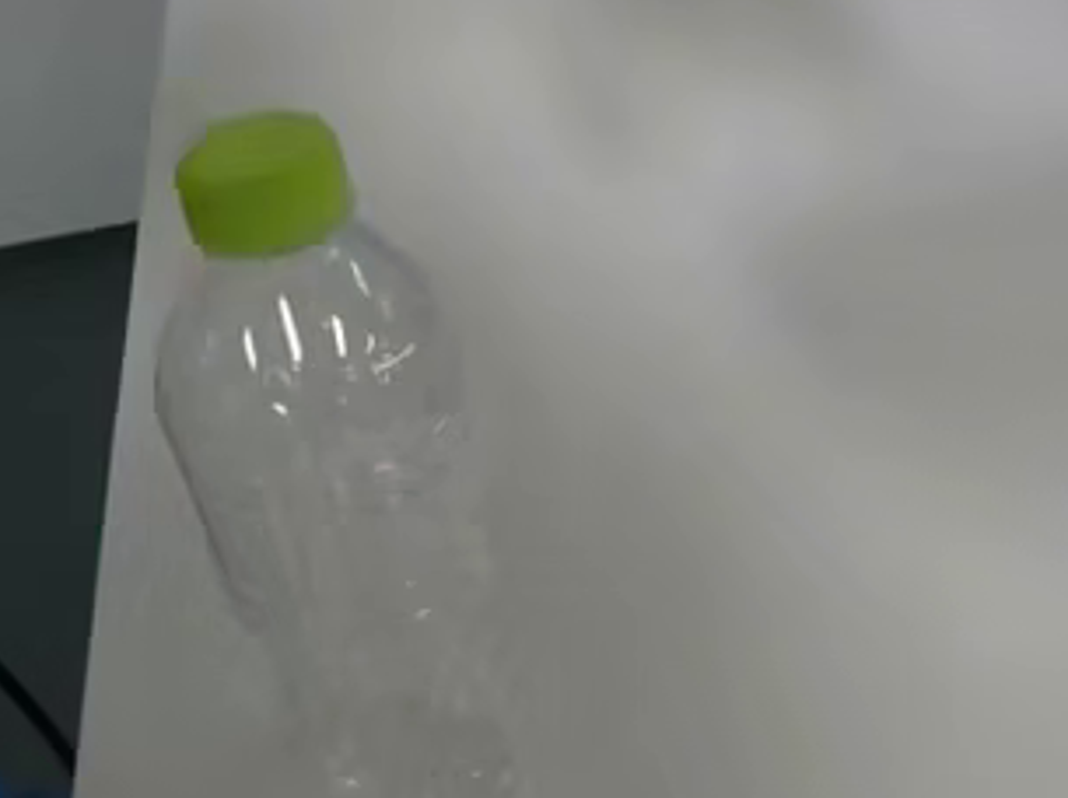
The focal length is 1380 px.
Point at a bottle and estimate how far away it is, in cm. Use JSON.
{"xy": [316, 407], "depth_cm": 26.3}
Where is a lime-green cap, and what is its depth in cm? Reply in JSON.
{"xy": [264, 183], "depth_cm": 24.8}
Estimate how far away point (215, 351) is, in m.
0.260
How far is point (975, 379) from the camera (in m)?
0.511
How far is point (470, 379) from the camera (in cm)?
52.4
